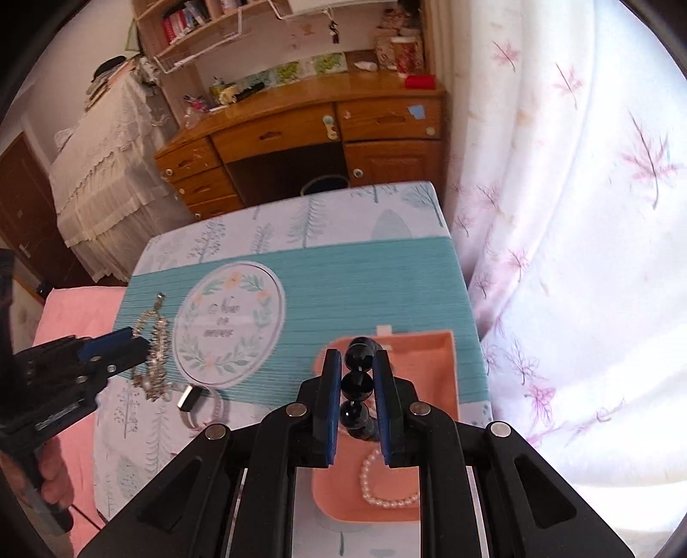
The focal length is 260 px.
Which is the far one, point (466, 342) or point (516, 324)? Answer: Point (516, 324).
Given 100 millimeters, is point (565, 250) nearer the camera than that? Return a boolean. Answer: False
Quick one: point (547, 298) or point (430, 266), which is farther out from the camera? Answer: Point (430, 266).
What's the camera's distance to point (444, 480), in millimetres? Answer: 47 millimeters.
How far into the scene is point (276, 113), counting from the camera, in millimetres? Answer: 703 millimeters.
